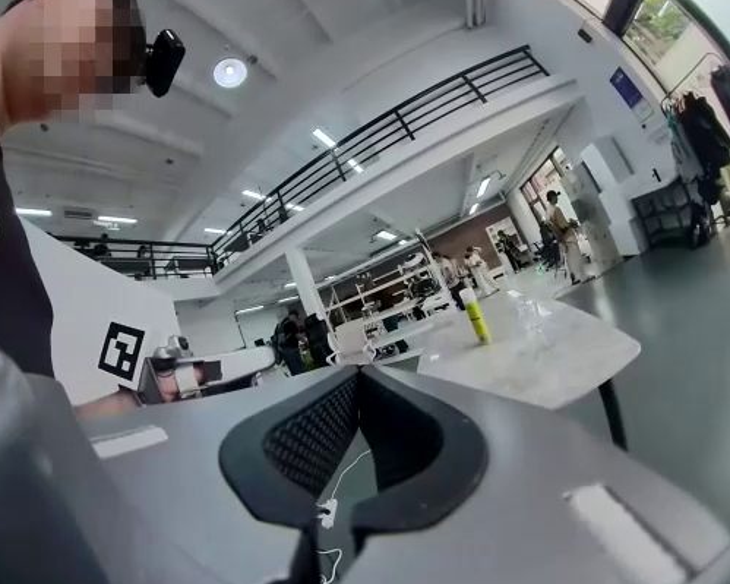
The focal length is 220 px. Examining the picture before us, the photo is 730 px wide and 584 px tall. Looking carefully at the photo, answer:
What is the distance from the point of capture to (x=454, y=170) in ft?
11.94

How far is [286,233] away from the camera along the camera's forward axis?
3.61 metres

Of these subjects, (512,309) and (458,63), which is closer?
(512,309)

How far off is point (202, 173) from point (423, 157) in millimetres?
5578

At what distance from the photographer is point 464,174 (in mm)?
3918

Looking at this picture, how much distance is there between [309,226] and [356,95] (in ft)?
8.83

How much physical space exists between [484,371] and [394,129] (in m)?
3.67

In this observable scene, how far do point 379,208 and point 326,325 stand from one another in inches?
94.89

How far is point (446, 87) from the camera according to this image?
8.186ft

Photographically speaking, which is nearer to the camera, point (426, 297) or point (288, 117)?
point (426, 297)

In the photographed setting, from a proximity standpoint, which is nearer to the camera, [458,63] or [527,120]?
[527,120]

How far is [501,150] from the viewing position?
10.863 ft

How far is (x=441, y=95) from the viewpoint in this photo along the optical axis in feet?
8.28

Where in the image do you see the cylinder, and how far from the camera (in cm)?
(474, 318), 85.0 cm

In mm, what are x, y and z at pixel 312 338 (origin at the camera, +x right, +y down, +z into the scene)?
(-805, 732, 3371)

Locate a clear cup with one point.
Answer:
(528, 315)

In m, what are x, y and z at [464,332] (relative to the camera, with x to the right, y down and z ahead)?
(0.513, 0.221, 1.102)

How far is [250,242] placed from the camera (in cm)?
460.1

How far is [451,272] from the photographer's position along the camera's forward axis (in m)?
4.29
